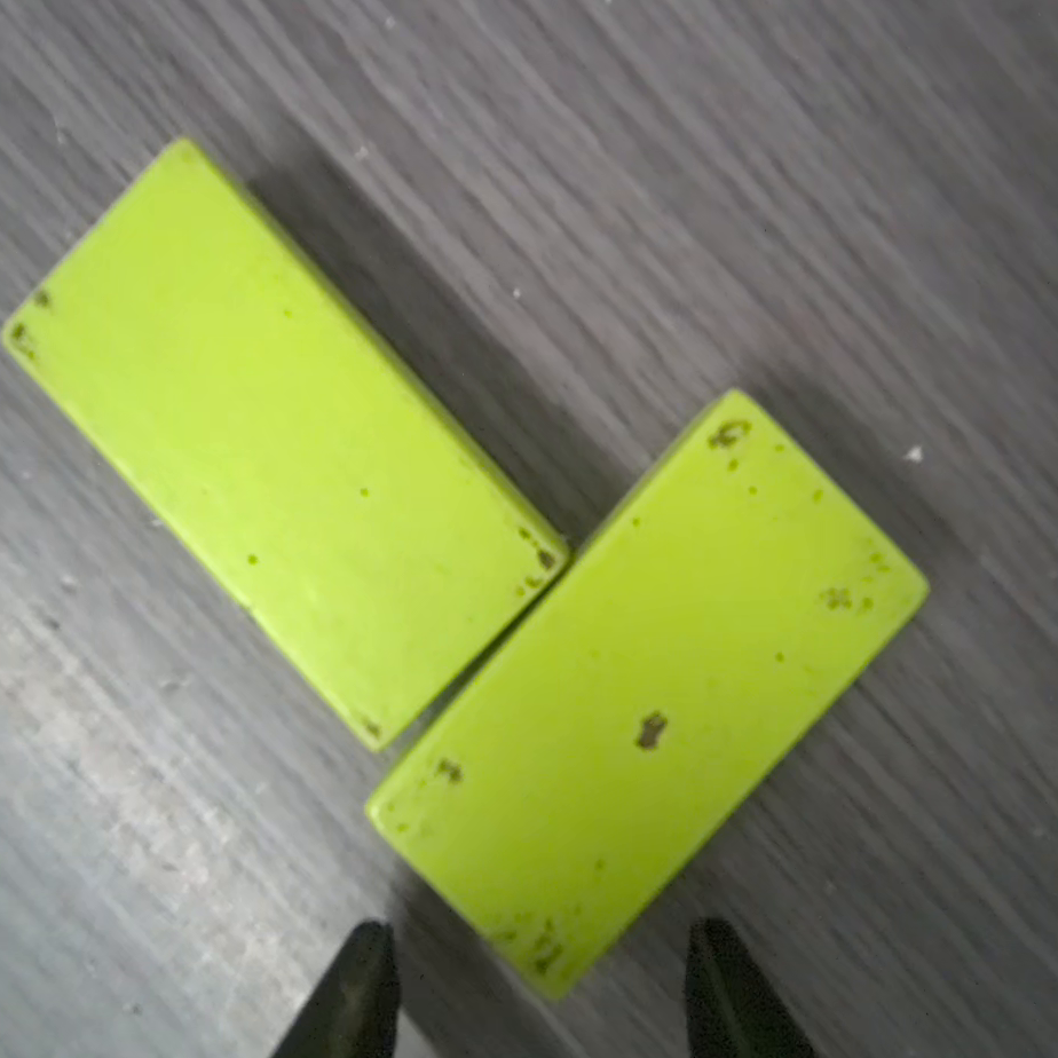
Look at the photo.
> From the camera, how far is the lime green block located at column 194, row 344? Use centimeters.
8.2cm
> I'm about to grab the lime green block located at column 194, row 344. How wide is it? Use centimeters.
2.9cm
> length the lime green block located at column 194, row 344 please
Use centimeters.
5.9cm
